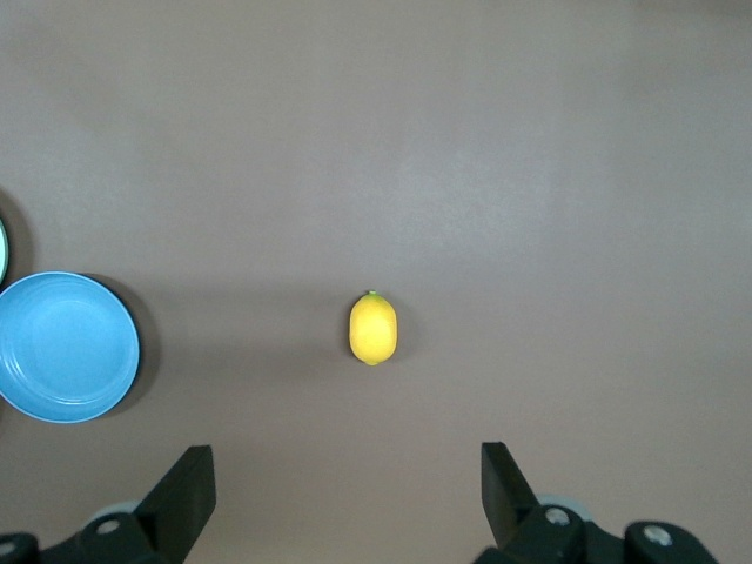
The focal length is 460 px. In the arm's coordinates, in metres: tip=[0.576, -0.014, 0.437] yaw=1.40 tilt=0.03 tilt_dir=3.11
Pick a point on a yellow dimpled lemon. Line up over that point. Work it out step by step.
Yellow dimpled lemon: at (371, 316)
Spot straight below the gripper: (368, 306)
Offset right in the picture ~ 0.005 m
Offset up in the picture ~ -0.012 m
Picture right, in the arm's axes = (cos(yaw), sin(yaw)) = (cos(1.40), sin(1.40)) = (0.170, 0.985)
Picture up, in the arm's axes = (-sin(yaw), cos(yaw)) = (-0.985, 0.170)
Move = offset right * picture right + offset up * picture up = 0.005 * (0.170, 0.985) + (-0.012) * (-0.985, 0.170) = (0.013, 0.003) m
Goal = tip + move = (0.576, -0.014) + (0.013, 0.003) = (0.589, -0.011) m
Length of the move = sqrt(0.013**2 + 0.003**2) = 0.013 m
Already lined up (within 0.02 m)? 0.013 < 0.02, so yes
